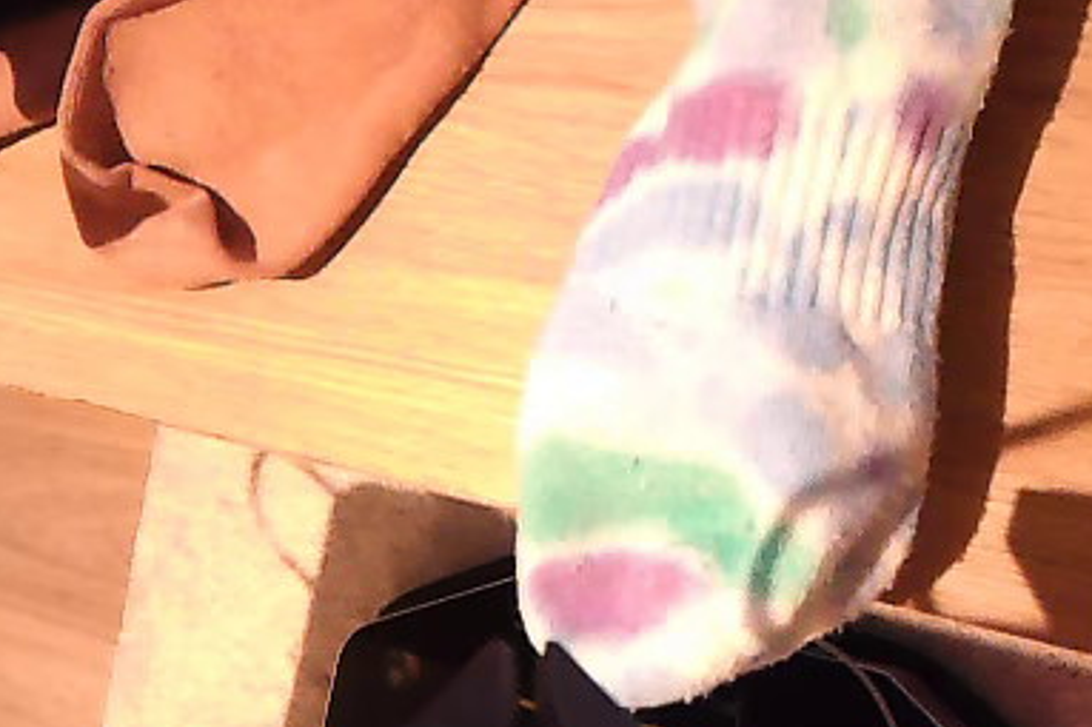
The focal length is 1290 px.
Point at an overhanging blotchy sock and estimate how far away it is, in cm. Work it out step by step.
Position in the image: (728, 403)
Edge pixels: (619, 161), (948, 232)
Span in the image = sqrt((948 - 619)**2 + (232 - 161)**2) = 337 px
Actual span ~ 5.7 cm
Depth = focal length * actual span / span in the image = 1290 * 5.7 / 337 = 21.8 cm
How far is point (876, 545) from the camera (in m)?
0.218
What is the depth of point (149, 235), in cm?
31.1
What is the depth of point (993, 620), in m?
0.244
